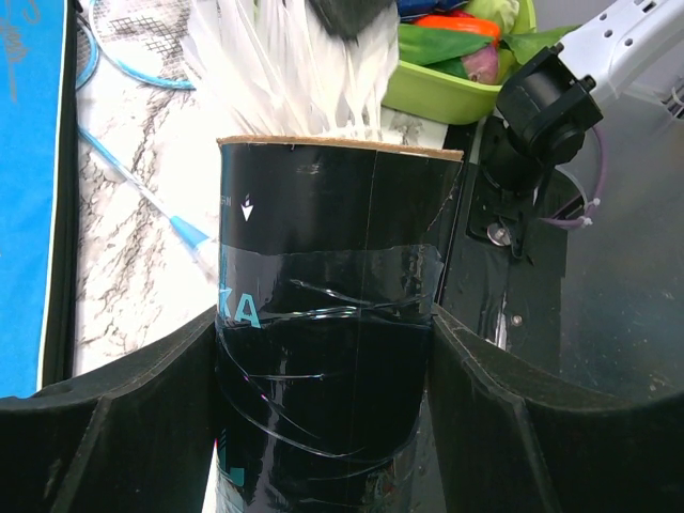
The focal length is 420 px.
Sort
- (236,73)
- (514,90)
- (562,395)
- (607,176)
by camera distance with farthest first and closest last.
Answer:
(607,176), (514,90), (236,73), (562,395)

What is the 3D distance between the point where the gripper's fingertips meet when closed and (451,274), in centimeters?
30.3

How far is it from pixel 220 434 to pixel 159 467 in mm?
33

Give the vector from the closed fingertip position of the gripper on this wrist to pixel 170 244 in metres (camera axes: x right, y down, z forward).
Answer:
(-0.158, -0.035, 0.243)

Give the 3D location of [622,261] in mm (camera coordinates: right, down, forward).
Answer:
(317, 0, 474)

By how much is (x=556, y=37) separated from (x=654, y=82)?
0.254 m

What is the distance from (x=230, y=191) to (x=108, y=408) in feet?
0.189

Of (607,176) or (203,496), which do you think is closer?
(203,496)

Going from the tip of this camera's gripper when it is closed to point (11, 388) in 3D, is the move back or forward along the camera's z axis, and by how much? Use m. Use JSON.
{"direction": "forward", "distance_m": 0.145}

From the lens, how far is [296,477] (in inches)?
4.16

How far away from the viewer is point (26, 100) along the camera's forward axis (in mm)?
411

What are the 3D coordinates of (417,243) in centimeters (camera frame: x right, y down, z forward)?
(1.8, -0.5, 10.4)

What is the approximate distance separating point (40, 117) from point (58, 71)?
65mm

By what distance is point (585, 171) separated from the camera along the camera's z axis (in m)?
0.537

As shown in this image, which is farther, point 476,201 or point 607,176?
point 607,176

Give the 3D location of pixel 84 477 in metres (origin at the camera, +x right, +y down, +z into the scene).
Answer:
(-0.040, 0.033, 0.063)

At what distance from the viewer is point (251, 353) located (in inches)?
4.12

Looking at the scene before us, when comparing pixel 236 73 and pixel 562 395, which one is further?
pixel 236 73

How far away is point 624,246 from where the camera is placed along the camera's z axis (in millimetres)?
486

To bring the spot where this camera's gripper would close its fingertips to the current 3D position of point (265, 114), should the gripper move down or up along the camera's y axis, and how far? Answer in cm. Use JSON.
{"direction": "up", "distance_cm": 5.7}

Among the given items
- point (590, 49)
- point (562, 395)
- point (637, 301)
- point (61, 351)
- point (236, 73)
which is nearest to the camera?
point (562, 395)

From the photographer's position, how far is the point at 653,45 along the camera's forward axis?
33.4 centimetres

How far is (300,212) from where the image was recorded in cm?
9.5

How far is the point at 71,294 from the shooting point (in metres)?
0.347

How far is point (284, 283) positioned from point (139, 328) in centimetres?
30.2

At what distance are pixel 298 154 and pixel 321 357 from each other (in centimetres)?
4.7

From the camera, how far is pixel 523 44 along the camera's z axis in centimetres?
49.4
